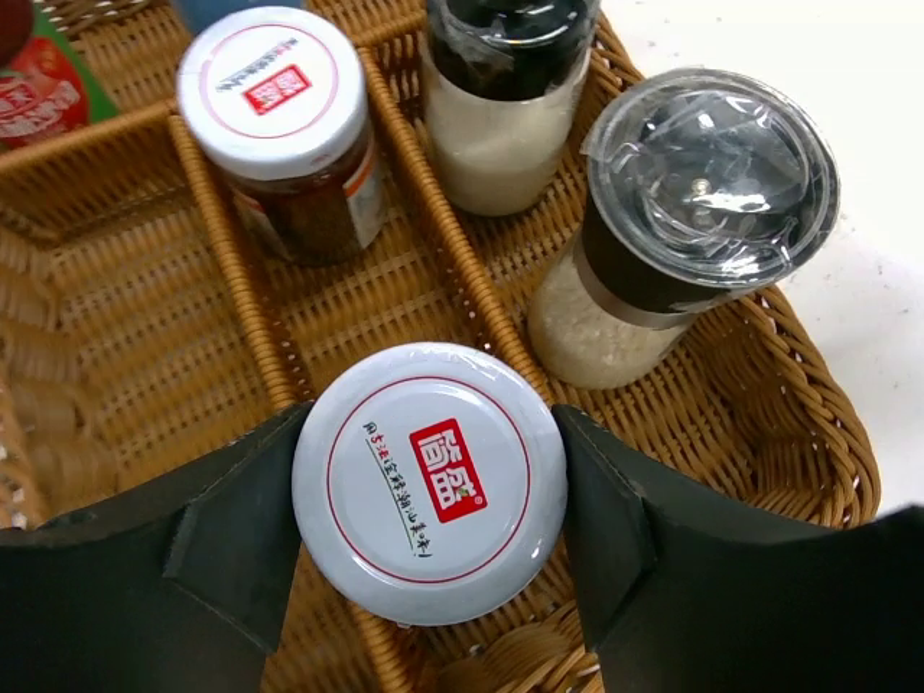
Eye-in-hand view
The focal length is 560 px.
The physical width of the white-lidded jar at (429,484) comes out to 5.6 centimetres.
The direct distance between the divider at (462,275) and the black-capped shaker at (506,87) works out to 6.9 centimetres.
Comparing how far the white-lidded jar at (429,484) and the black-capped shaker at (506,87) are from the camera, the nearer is the white-lidded jar.
